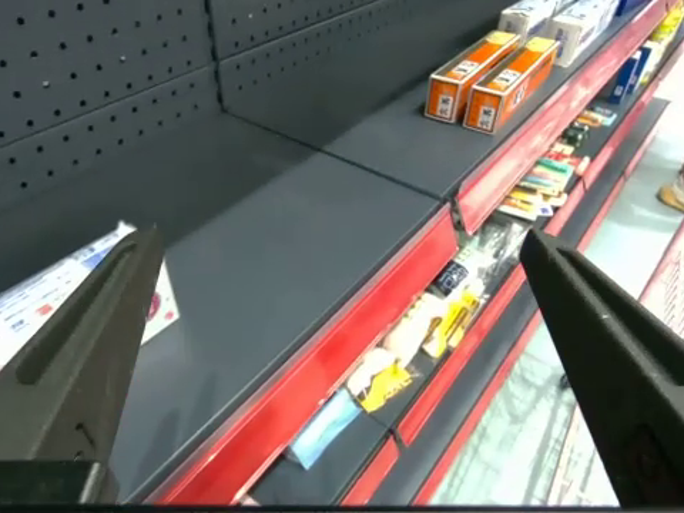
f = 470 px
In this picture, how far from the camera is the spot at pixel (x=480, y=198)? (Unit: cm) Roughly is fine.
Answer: 46 cm.
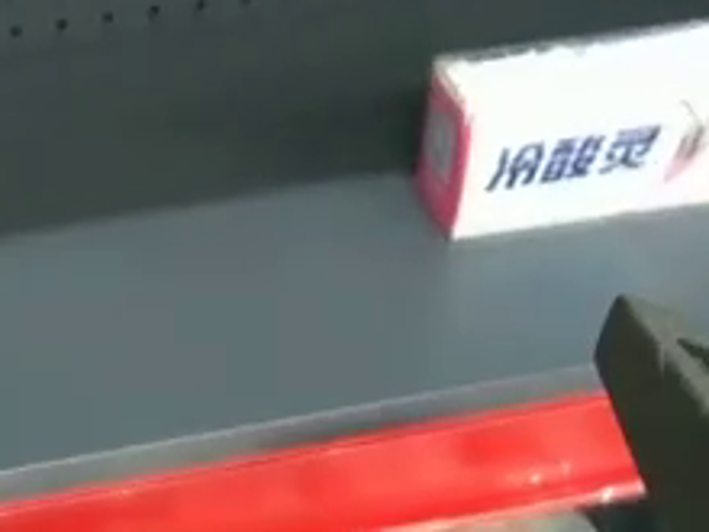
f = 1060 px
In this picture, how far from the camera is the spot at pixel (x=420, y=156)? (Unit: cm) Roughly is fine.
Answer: 46 cm.
